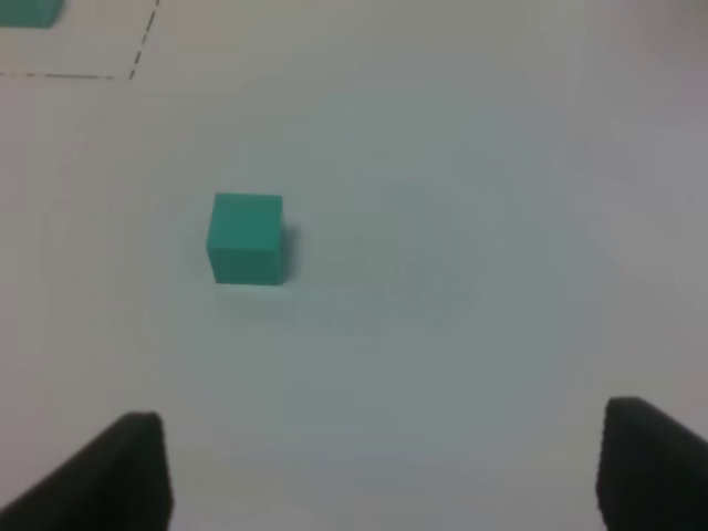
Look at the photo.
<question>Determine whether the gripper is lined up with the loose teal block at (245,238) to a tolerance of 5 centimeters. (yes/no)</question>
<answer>no</answer>
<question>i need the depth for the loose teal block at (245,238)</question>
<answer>approx. 37.7 centimeters</answer>
